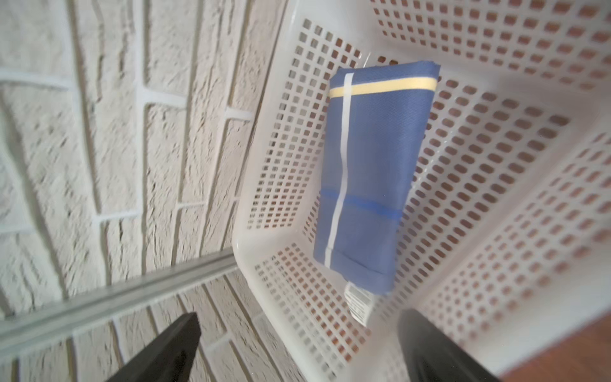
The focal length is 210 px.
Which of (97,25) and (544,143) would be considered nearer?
(544,143)

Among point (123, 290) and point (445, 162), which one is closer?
point (445, 162)

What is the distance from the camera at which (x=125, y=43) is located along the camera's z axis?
0.670ft

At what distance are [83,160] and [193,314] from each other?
0.25 m

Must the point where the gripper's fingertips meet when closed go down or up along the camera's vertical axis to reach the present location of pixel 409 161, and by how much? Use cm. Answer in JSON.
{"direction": "up", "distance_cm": 7.6}

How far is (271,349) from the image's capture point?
0.36m

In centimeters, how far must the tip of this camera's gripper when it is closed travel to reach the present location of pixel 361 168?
16.9

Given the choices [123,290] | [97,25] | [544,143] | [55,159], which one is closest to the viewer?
[544,143]

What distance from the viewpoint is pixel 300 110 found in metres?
0.27

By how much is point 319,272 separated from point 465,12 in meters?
0.31

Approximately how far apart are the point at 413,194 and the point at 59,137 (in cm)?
36.9

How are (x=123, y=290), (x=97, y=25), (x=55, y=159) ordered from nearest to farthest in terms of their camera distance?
(x=97, y=25), (x=55, y=159), (x=123, y=290)

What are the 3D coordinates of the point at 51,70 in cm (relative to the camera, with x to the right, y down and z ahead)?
(-22.1, -10.0, 18.7)

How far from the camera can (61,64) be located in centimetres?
18.9

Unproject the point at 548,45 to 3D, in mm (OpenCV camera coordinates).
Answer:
(157, -88, 136)

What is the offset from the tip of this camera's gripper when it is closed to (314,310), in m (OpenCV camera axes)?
(0.016, 0.099, 0.193)

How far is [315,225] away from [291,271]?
75 mm

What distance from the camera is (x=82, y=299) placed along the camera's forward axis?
1.007ft

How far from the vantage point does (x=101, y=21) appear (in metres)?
0.19

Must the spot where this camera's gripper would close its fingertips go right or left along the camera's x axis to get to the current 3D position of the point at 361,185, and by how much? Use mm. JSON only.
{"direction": "right", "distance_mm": 65}

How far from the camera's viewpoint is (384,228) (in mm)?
224

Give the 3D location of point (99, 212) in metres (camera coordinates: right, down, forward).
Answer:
(-0.253, 0.024, 0.266)

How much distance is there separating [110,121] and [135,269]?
234 mm

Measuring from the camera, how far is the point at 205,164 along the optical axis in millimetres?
314

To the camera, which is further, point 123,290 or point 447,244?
point 123,290

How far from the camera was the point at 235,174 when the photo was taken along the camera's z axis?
1.177 feet

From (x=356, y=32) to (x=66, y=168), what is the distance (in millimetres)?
339
